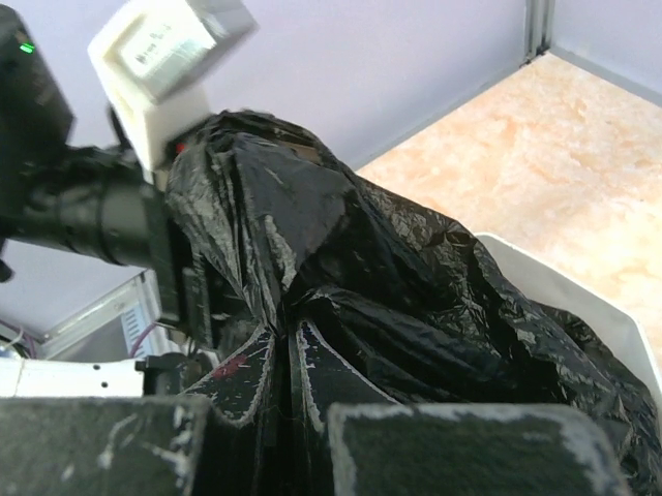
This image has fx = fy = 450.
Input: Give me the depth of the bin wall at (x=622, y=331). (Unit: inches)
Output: 9.3 inches
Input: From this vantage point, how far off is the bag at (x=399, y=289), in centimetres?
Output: 15.5 centimetres
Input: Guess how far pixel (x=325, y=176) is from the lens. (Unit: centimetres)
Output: 15.3 centimetres
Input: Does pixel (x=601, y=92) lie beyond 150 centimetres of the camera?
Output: no
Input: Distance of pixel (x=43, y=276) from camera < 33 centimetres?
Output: no
